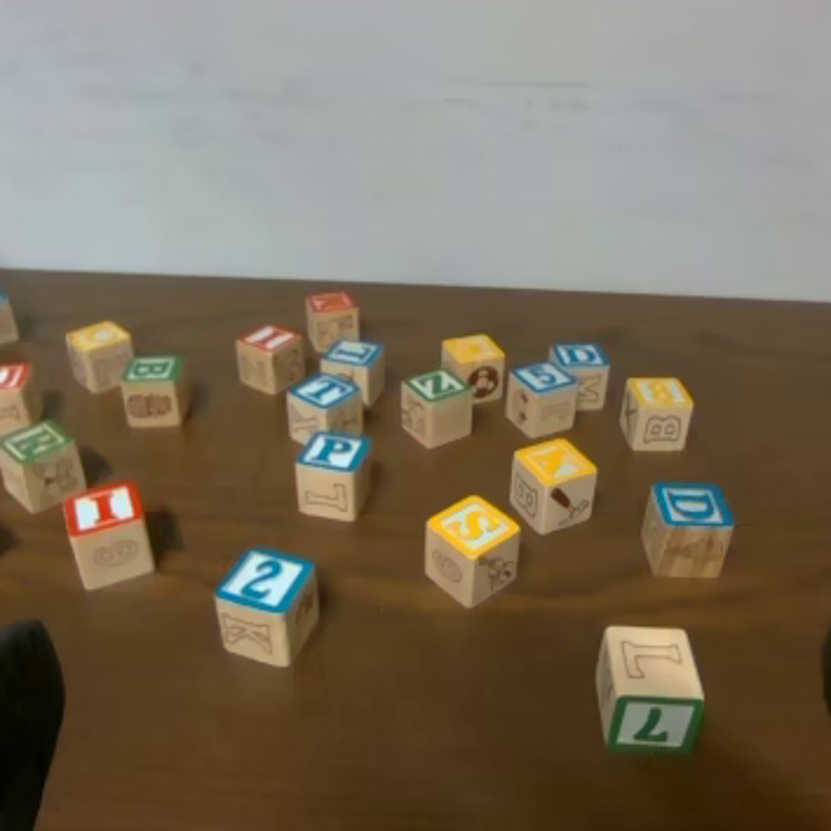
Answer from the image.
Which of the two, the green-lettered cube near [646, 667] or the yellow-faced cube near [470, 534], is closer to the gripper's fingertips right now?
The green-lettered cube
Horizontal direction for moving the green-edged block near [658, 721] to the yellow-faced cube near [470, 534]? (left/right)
Left
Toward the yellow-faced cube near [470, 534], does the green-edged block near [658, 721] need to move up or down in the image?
Up
